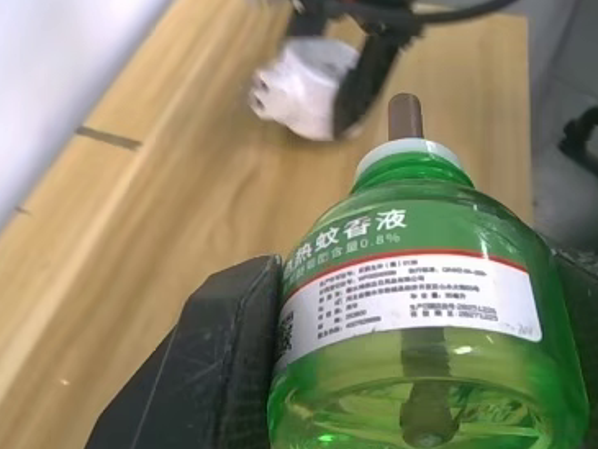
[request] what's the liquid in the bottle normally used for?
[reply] It's mosquito repellent liquid, normally heated in a plug-in vaporizer to keep mosquitoes away.
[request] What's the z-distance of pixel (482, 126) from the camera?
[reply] Estimated at 454 millimeters.
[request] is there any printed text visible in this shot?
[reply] Yes, there is Chinese text printed on the bottle and its label.
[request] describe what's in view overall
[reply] A green see-through bottle with a printed label and a brown stick poking out of its neck is close to the camera, next to a dark gripper finger. Behind it is a light wood-look surface, with a blurry white object and some black hardware near the top. There is a pale area on the left and a grey one on the right.
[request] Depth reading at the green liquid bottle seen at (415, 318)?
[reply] Close to 72 millimeters.
